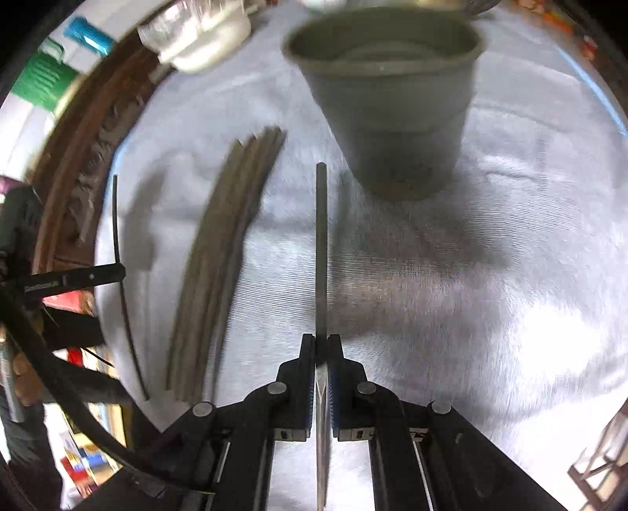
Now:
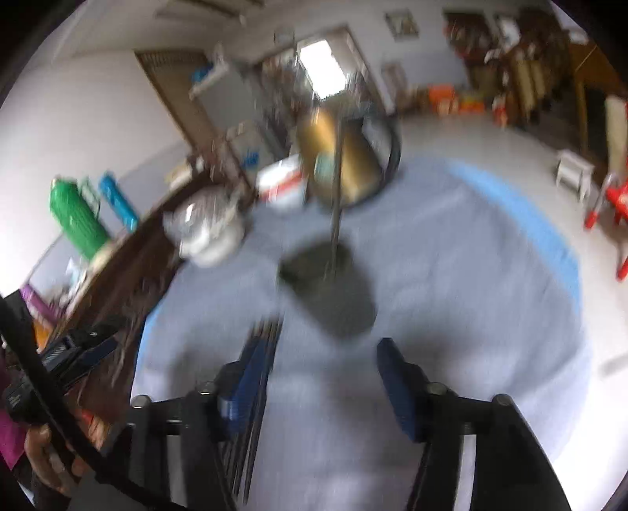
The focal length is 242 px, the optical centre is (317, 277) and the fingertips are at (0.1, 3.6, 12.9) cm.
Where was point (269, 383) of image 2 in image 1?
[247, 235]
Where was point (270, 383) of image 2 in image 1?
[248, 235]
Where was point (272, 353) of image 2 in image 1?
[262, 187]
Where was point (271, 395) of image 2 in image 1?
[246, 254]
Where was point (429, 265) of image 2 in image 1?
[540, 128]
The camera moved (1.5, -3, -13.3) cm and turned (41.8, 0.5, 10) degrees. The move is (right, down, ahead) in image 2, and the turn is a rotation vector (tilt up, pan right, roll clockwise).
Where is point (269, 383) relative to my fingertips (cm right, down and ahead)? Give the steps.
In image 1: (247, 235)
Lens distortion: too large to triangulate
Depth by eye ≈ 27.4 cm
Right of the camera ≈ -6.0 cm
Down from the camera ≈ 13.1 cm
From the fingertips = (right, down, depth) − fingertips = (-6.0, 13.1, 27.4) − (0.1, 3.6, 12.9) = (-6.1, 9.5, 14.5) cm
Between the fingers? no
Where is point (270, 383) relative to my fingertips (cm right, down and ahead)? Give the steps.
In image 1: (248, 235)
Lens distortion: too large to triangulate
Depth by eye ≈ 27.3 cm
Right of the camera ≈ -5.9 cm
Down from the camera ≈ 13.0 cm
From the fingertips = (right, down, depth) − fingertips = (-5.9, 13.0, 27.3) − (0.1, 3.6, 12.9) = (-6.0, 9.4, 14.4) cm
Between the fingers? no
